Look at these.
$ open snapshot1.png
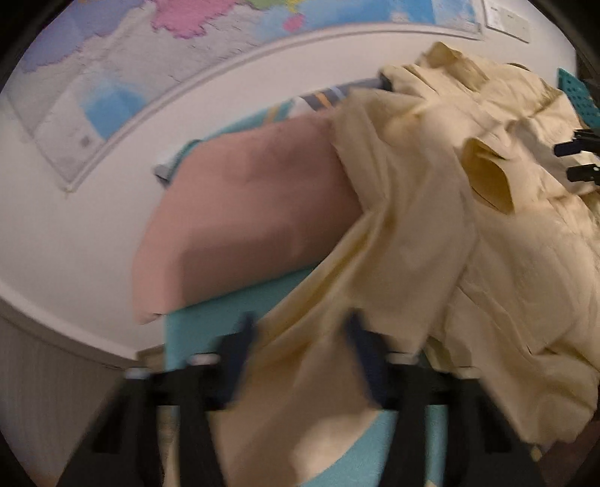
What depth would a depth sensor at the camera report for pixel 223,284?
around 19.8 cm

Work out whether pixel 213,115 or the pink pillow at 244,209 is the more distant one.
pixel 213,115

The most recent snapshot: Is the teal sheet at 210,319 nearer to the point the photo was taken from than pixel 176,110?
yes

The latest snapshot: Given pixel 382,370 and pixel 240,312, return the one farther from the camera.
pixel 240,312

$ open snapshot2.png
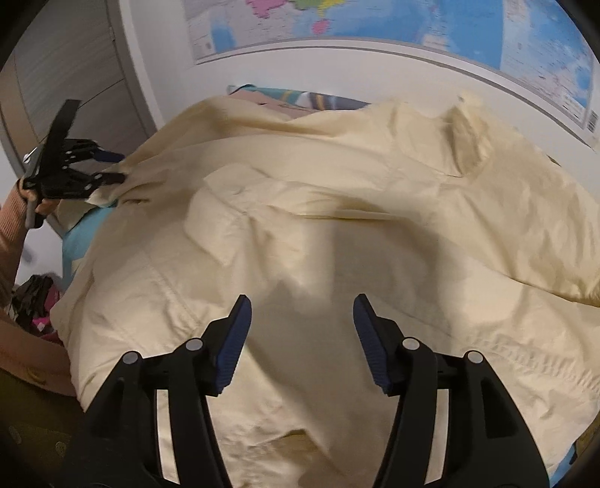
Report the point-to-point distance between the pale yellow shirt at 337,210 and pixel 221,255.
around 9.8 cm

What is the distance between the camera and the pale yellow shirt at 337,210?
around 17.7 cm

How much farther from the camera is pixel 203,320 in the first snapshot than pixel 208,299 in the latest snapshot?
2.9 cm

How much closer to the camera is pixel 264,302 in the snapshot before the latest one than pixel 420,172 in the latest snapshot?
3.0 cm

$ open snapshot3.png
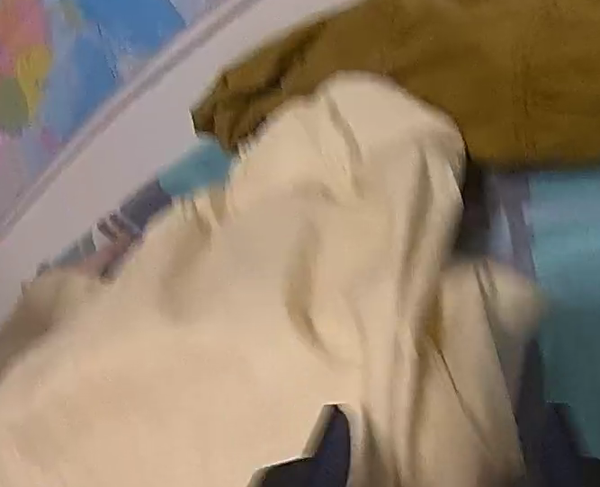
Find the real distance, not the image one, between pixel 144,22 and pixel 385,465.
around 50.4 cm

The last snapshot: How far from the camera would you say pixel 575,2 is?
around 21.2 cm

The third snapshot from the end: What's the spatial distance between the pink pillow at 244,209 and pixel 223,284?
around 6.9 cm

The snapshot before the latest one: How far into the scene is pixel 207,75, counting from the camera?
around 51.0 cm

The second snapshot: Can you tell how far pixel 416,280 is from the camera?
around 14.8 cm

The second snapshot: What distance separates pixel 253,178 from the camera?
around 20.8 cm

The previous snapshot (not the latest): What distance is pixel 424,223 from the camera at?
around 17.2 cm

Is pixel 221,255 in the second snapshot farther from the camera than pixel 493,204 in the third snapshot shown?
no

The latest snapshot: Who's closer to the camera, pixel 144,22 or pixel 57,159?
pixel 144,22

